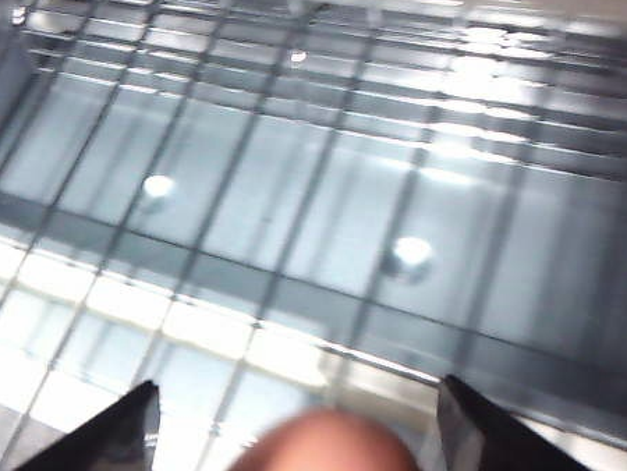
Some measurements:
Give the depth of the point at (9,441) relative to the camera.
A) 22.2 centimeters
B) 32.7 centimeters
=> A
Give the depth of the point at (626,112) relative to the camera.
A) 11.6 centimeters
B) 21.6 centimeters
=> B
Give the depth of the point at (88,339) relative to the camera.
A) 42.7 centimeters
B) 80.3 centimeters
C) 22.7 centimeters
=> C
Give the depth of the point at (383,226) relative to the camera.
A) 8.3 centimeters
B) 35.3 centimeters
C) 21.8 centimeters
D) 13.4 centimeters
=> C
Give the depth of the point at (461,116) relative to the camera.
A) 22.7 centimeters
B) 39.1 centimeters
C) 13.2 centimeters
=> A
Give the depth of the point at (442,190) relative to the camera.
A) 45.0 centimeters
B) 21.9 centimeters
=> B
